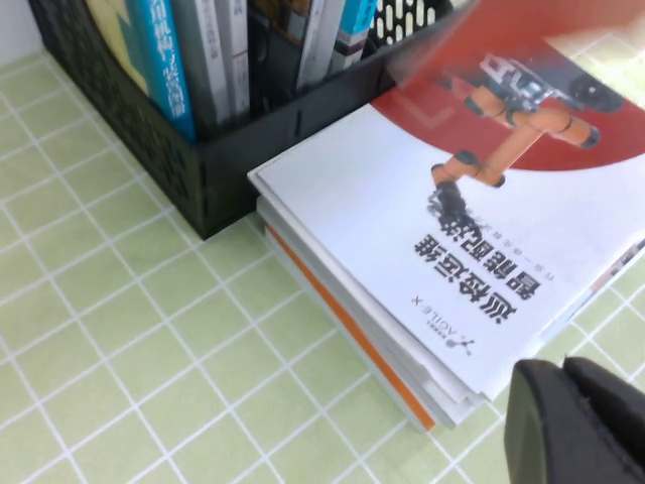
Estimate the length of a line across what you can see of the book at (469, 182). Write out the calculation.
Physical size ≈ 22.7 cm
Opposite edges: (392, 89), (577, 311)
Size in pixels = √((577 − 392)² + (311 − 89)²) = 289 px
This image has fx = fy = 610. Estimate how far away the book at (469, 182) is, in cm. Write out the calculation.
Distance from the camera = focal length × physical size ÷ size in pixels = 610 × 22.7 ÷ 289 = 47.9 cm
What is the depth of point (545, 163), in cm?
47.0
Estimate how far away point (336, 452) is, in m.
0.42
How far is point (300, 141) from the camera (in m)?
0.48
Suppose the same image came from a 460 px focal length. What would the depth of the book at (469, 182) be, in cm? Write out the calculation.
Distance from the camera = focal length × physical size ÷ size in pixels = 460 × 22.7 ÷ 289 = 36.1 cm
